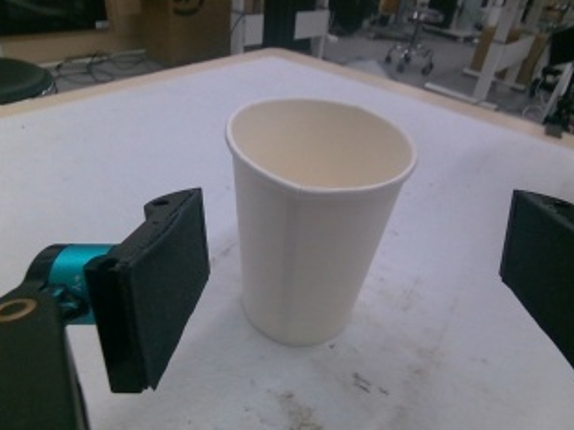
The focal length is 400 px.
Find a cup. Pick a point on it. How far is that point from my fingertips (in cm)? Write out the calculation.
Where the fingertips would meet: at (353, 235), depth ≈ 11.4 cm
Cup: at (323, 157), depth ≈ 18.6 cm
Ahead = object depth − fingertip depth = 18.6 − 11.4 = 7.2 cm
Right of the fingertips ≈ -0.8 cm
Down from the fingertips ≈ -3.1 cm
Straight-line distance = √(ahead² + right² + down²) = √(7.2² + (-0.8)² + (-3.1)²) = 7.9 cm
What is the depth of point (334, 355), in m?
0.178
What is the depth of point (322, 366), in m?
0.173
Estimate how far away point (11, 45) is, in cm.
203.3
